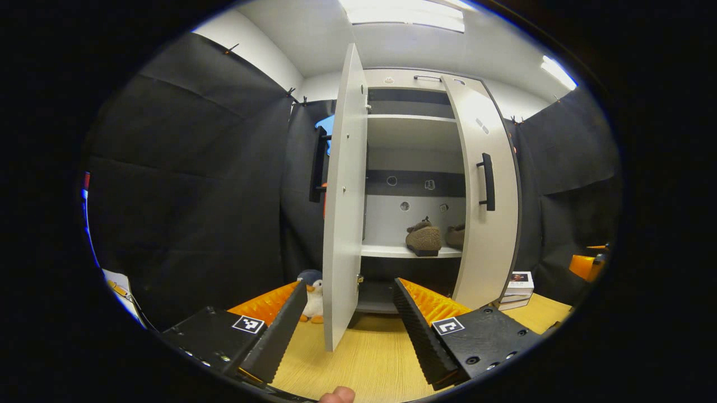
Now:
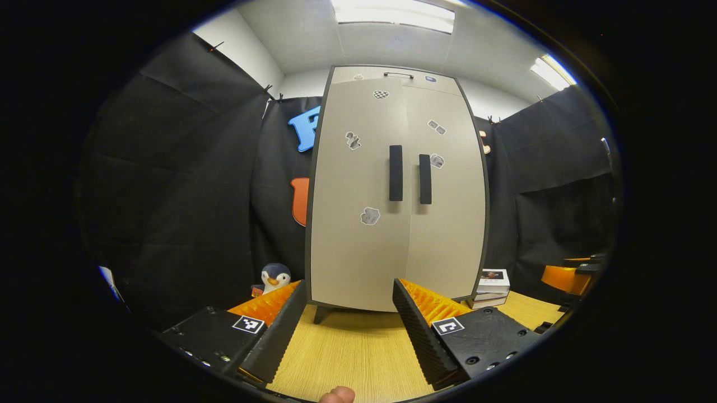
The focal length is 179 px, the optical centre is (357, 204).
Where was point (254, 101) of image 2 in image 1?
[278, 105]
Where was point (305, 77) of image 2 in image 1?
[326, 79]
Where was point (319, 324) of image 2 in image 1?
[353, 329]
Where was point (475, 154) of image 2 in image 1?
[503, 155]
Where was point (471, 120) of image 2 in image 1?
[501, 121]
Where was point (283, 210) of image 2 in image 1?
[314, 214]
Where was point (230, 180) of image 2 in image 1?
[259, 185]
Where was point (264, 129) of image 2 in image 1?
[290, 133]
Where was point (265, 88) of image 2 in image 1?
[289, 91]
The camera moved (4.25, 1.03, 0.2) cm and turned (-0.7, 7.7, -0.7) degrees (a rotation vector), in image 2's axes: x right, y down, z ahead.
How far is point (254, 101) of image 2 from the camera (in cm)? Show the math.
Same point in image 1: (278, 105)
Lens distortion: too large to triangulate
Estimated depth ≈ 87.9 cm
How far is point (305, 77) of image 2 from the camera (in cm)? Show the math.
Same point in image 1: (326, 79)
Lens distortion: too large to triangulate
Estimated depth ≈ 155.2 cm
